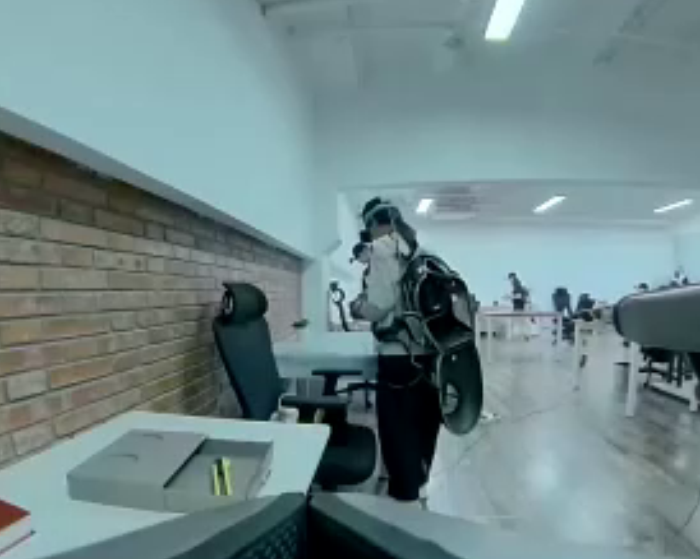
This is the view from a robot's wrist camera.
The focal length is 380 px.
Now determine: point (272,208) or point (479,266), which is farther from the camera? point (479,266)
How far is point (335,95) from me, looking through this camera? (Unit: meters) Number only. 3.36
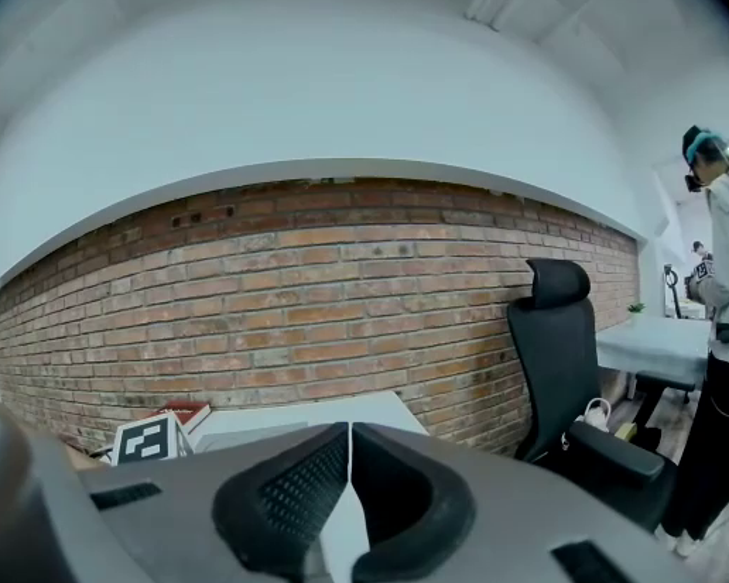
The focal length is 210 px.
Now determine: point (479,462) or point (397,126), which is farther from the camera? point (397,126)
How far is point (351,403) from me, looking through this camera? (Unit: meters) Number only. 0.57
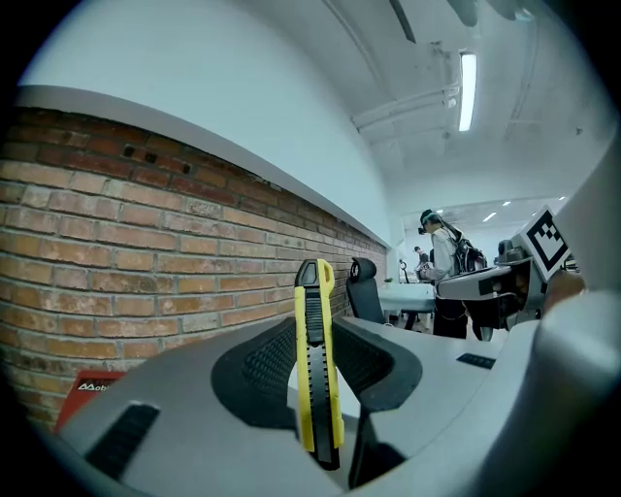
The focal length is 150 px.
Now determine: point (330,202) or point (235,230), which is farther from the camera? point (330,202)
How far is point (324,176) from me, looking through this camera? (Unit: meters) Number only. 0.70
